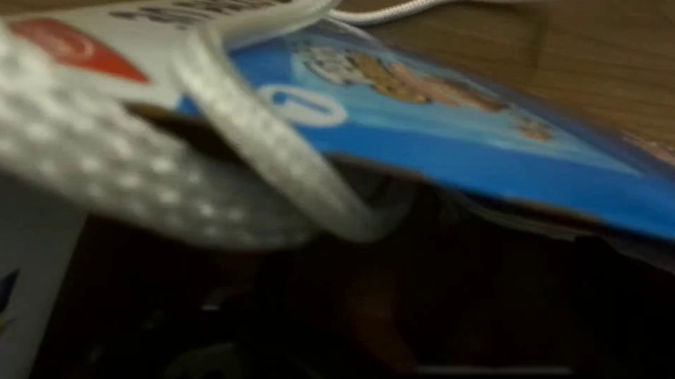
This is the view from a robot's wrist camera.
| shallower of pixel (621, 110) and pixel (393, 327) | Pixel (621, 110) |
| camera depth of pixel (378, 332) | 35.0 centimeters |
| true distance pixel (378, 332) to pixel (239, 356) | 25.3 centimeters |
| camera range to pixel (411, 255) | 33.1 centimeters |
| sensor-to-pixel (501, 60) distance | 28.6 centimeters |
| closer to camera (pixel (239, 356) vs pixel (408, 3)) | Pixel (239, 356) |
